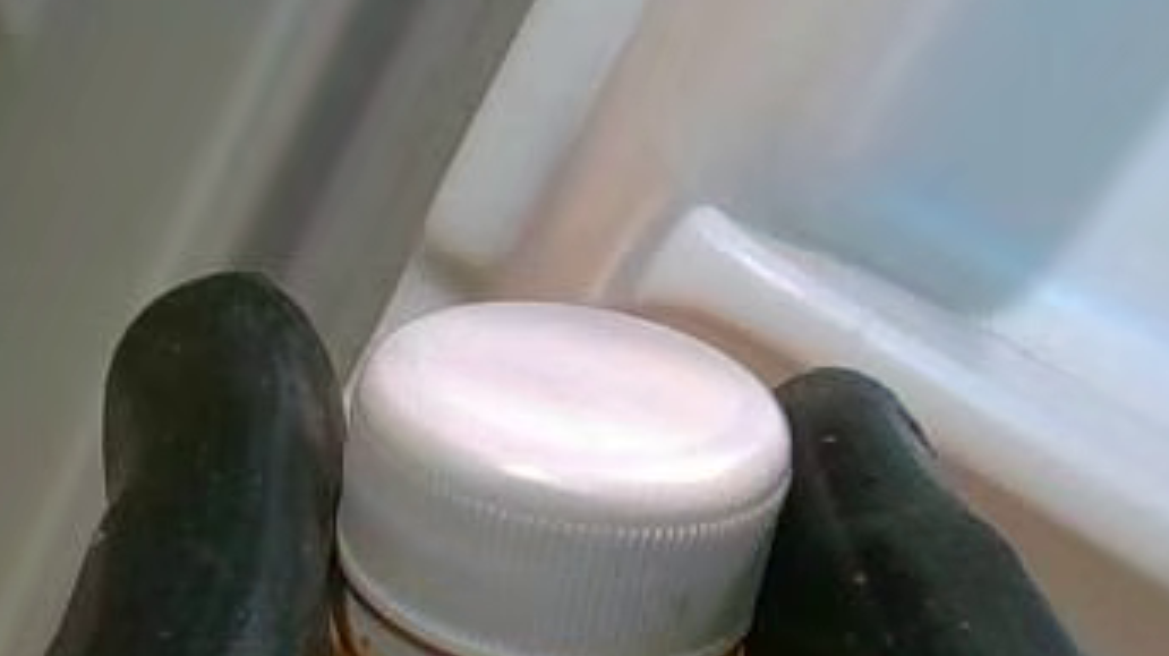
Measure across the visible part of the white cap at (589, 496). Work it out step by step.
Real size ≈ 2.6 cm
Edges: (348, 472), (777, 515)
Size in pixels = √((777 - 348)² + (515 - 472)²) = 431 px
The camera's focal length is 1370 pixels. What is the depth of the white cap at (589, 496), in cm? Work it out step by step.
Distance = focal length × real size / size in pixels = 1370 × 2.6 / 431 = 8.3 cm
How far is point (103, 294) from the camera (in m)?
0.279
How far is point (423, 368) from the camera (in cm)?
8.7
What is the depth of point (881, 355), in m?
0.134
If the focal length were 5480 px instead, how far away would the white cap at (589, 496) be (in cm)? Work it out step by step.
Distance = focal length × real size / size in pixels = 5480 × 2.6 / 431 = 33.1 cm
